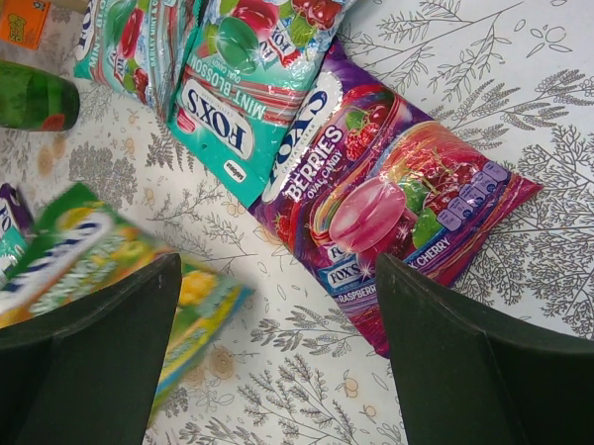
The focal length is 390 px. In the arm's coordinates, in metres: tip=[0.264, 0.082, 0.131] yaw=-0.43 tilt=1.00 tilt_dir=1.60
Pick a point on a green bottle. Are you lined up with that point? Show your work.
Green bottle: at (8, 94)
Spot straight below the gripper: (368, 242)
Offset right in the picture: about -0.354 m
Offset up in the picture: about 0.130 m
Picture right, in the arm's axes = (cos(yaw), sin(yaw)) = (cos(-0.43), sin(-0.43)) = (0.909, -0.417)
Picture up, in the arm's axes = (-sin(yaw), cos(yaw)) = (0.417, 0.909)
Move = offset right * picture right + offset up * picture up = -0.354 * (0.909, -0.417) + 0.130 * (0.417, 0.909) = (-0.268, 0.266) m
Target = tip + move = (0.264, 0.082) + (-0.268, 0.266) = (-0.004, 0.348) m
Length of the move = sqrt((-0.268)^2 + 0.266^2) = 0.378 m
Lined up (within 0.02 m)? 0.378 >= 0.02, so no
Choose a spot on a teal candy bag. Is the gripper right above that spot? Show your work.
Teal candy bag: at (267, 30)
Spot straight below the gripper: (368, 242)
Offset right in the picture: about -0.067 m
Offset up in the picture: about 0.136 m
Picture right, in the arm's axes = (cos(yaw), sin(yaw)) = (cos(-0.43), sin(-0.43)) = (0.909, -0.417)
Picture up, in the arm's axes = (-sin(yaw), cos(yaw)) = (0.417, 0.909)
Move = offset right * picture right + offset up * picture up = -0.067 * (0.909, -0.417) + 0.136 * (0.417, 0.909) = (-0.004, 0.152) m
Target = tip + move = (0.264, 0.082) + (-0.004, 0.152) = (0.260, 0.234) m
Length of the move = sqrt((-0.004)^2 + 0.152^2) = 0.152 m
Lined up (within 0.02 m)? 0.152 >= 0.02, so no
